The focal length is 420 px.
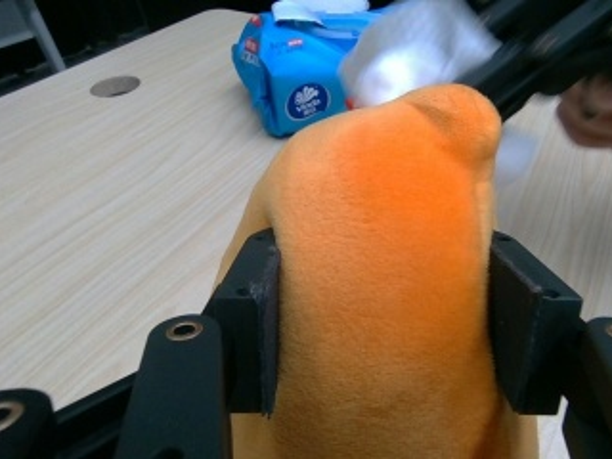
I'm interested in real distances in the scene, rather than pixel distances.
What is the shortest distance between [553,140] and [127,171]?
1.146 feet

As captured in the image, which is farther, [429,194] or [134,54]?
[134,54]

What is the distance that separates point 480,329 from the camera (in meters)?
0.082

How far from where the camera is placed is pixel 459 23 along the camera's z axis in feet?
0.455

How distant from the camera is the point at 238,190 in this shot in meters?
0.313

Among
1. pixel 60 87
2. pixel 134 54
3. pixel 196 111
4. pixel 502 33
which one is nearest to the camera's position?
pixel 502 33

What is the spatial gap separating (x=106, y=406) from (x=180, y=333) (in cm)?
1.4

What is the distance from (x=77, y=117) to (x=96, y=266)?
205 mm

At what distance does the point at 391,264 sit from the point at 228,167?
271 mm

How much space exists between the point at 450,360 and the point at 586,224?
24.4cm

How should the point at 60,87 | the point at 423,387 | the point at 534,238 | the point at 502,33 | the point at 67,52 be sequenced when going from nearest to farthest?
1. the point at 423,387
2. the point at 502,33
3. the point at 534,238
4. the point at 60,87
5. the point at 67,52

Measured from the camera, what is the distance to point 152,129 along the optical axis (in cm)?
38.2

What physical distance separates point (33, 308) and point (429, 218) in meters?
0.249

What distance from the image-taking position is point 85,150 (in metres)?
0.365

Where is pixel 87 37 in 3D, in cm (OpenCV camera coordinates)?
(-98.1, -86.7, 194.8)

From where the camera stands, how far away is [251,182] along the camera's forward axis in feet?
1.042

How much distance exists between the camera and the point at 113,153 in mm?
357

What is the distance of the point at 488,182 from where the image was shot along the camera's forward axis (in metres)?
0.089

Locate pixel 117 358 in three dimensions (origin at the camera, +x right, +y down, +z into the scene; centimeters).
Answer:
(-9.6, 6.6, 22.0)

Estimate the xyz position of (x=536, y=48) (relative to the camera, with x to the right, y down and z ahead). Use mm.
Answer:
(76, -59, 130)

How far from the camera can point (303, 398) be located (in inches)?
3.21

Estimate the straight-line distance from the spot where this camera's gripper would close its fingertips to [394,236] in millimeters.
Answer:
32

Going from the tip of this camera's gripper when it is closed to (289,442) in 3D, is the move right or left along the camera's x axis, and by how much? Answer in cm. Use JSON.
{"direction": "left", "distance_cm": 2.2}

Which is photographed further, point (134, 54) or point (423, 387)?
point (134, 54)

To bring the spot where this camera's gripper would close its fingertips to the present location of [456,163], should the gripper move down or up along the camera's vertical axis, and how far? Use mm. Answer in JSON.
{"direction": "up", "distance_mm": 22}

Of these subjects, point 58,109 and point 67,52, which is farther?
point 67,52

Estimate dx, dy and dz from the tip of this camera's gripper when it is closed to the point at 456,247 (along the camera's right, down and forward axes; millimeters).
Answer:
(11, -4, -30)
